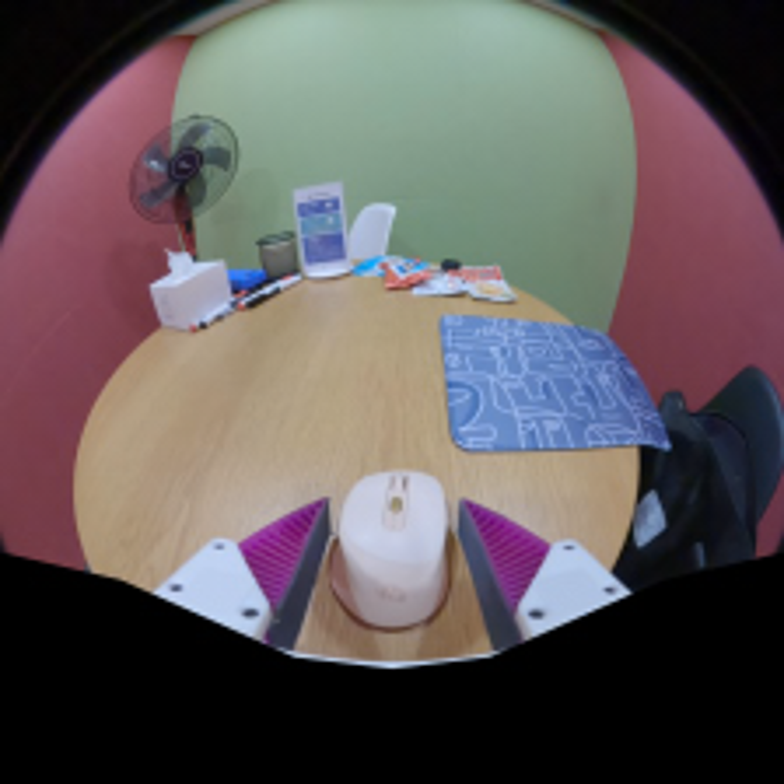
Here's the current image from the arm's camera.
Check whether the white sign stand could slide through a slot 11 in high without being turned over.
yes
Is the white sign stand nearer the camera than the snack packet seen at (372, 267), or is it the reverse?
white sign stand
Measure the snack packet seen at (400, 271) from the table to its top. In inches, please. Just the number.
1.4
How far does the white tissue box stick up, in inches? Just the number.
3.7
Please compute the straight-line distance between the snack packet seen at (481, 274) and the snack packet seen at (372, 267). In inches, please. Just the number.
9.1
